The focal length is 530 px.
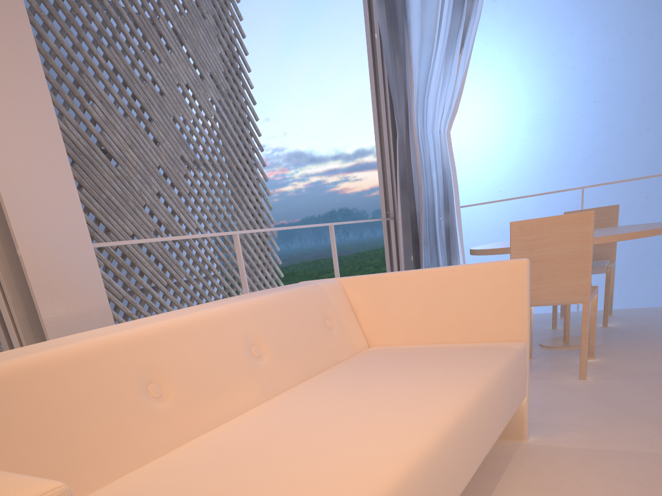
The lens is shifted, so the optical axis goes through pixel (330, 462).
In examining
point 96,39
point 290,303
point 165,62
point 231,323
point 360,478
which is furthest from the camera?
point 165,62

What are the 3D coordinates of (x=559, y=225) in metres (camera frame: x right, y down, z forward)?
(0.55, -0.57, 1.29)

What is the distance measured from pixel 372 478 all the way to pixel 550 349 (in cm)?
147

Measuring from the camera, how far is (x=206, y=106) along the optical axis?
3.79 m

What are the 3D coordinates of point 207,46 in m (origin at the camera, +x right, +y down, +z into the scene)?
(-0.87, -2.93, 3.76)

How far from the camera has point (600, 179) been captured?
23.1ft

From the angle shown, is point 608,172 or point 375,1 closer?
point 375,1

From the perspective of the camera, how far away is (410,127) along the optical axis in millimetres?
2243

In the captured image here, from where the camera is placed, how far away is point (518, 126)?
725cm

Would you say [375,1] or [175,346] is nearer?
[175,346]

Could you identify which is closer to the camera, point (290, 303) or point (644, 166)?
point (290, 303)

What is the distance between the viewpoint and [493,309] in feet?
3.29

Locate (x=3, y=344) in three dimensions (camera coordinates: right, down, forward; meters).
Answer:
(-0.64, -0.23, 1.04)

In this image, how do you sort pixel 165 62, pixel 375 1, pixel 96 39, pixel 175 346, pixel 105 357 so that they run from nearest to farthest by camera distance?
1. pixel 105 357
2. pixel 175 346
3. pixel 375 1
4. pixel 96 39
5. pixel 165 62

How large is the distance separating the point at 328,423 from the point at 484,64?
28.3 ft

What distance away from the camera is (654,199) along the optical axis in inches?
270

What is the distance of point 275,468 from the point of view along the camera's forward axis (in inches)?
21.6

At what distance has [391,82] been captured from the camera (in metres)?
2.06

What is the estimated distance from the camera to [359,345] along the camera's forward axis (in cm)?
112

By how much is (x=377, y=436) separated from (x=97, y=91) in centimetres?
334

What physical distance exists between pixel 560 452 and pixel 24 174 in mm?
1069

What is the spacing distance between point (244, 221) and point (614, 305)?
572 centimetres

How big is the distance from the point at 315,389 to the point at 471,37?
79.5 inches
